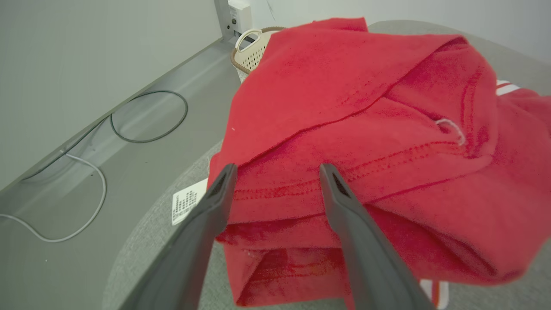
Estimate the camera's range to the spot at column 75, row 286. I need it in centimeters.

40.8 cm

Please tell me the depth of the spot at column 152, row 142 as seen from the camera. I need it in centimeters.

61.7 cm

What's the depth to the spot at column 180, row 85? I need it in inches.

29.7 in

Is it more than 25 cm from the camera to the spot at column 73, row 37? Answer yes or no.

yes

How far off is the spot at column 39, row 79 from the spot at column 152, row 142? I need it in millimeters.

274 mm

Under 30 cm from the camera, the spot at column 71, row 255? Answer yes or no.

no

